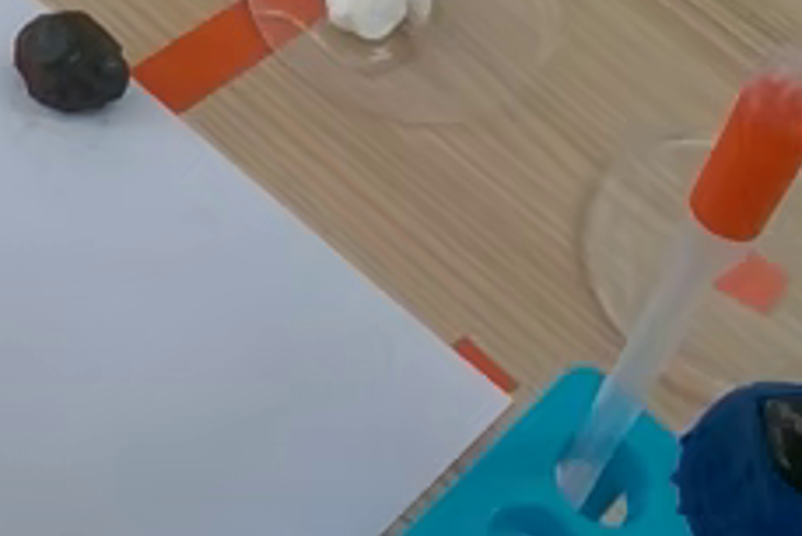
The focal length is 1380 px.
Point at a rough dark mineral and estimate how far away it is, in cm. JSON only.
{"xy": [68, 54], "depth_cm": 34.6}
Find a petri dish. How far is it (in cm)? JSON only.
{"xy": [457, 68], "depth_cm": 39.9}
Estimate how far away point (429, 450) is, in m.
0.331
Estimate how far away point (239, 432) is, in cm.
32.2
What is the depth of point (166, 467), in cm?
31.4
